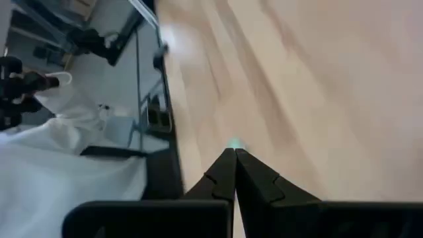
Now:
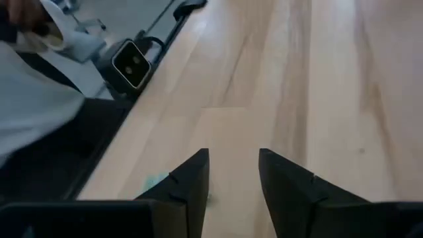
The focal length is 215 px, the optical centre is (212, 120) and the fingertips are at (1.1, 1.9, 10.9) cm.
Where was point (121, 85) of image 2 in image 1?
[162, 134]
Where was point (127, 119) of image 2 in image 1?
[180, 150]
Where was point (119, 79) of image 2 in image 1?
[159, 132]
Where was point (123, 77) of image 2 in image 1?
[160, 131]
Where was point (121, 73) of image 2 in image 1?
[157, 129]
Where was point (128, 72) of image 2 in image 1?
[160, 126]
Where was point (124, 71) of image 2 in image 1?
[158, 126]
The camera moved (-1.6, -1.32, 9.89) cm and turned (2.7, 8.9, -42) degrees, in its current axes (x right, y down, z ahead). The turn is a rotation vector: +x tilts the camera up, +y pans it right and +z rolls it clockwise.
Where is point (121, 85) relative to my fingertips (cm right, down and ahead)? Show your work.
Same point in image 1: (162, 134)
Lens distortion: small
With the camera's turn undone = (162, 134) rotated by (-2.7, -8.9, 42) degrees = (128, 93)
Shift in y = 93 - 85 = 8 px, too small to triangulate
Depth ~ 26.4 cm
Right of the camera = (x - centre x) * depth / focal length = (121 - 212) * 26.4 / 215 = -11.2 cm
Down from the camera = (y - centre y) * depth / focal length = (85 - 120) * 26.4 / 215 = -4.3 cm
From the fingertips = (right, down, depth) - fingertips = (-11.2, -4.3, 26.4) - (1.1, 1.9, 10.9) = (-12.3, -6.2, 15.5) cm
Is that point where the fingertips would close? no
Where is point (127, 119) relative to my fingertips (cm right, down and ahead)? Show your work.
Same point in image 1: (180, 150)
Lens distortion: small
With the camera's turn undone = (180, 150) rotated by (-2.7, -8.9, 42) degrees = (131, 118)
Shift in x = 131 - 127 = 4 px, too small to triangulate
Depth ~ 25.6 cm
Right of the camera = (x - centre x) * depth / focal length = (127 - 212) * 25.6 / 215 = -10.1 cm
Down from the camera = (y - centre y) * depth / focal length = (119 - 120) * 25.6 / 215 = -0.1 cm
From the fingertips = (right, down, depth) - fingertips = (-10.1, -0.1, 25.6) - (1.1, 1.9, 10.9) = (-11.2, -2.0, 14.7) cm
Is that point where the fingertips would close? no
